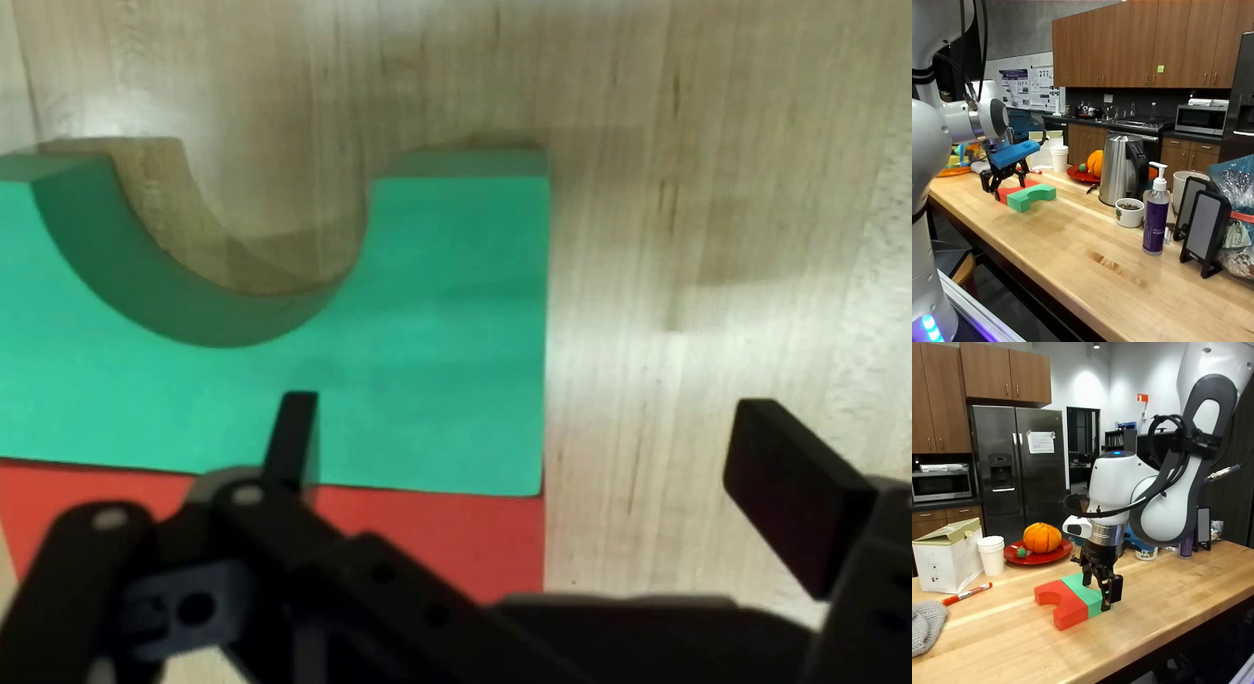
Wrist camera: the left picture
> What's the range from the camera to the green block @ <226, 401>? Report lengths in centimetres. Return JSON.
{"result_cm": 17.8}
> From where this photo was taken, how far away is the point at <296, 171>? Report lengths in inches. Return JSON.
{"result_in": 7.5}
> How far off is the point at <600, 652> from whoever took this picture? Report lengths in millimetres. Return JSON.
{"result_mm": 88}
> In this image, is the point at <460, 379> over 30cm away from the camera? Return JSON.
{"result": false}
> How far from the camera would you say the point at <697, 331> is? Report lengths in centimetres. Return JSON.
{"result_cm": 19.6}
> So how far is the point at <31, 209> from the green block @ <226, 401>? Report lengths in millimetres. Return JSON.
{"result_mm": 63}
